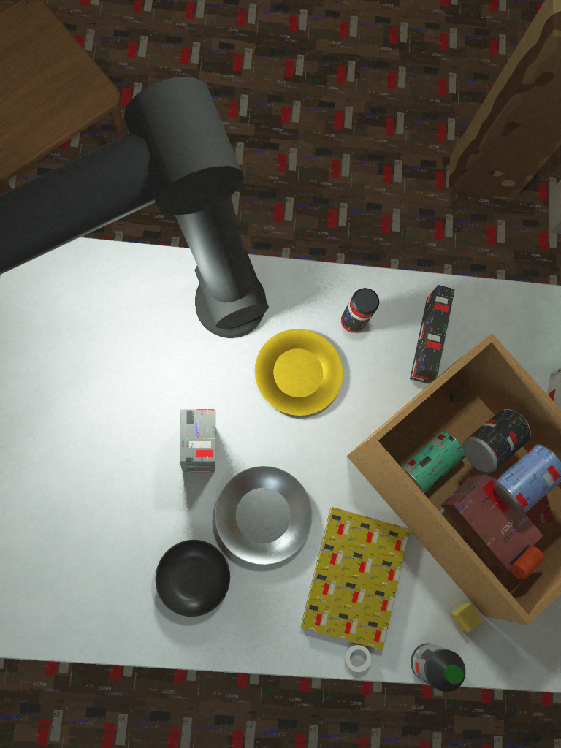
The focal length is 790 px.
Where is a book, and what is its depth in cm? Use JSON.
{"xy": [356, 578], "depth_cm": 149.2}
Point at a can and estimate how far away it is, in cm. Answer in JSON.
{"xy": [359, 310], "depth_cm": 149.2}
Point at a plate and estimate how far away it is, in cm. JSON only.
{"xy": [263, 515], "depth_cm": 151.8}
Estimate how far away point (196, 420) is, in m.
1.378
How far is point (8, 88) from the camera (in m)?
2.174
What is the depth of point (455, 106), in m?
2.814
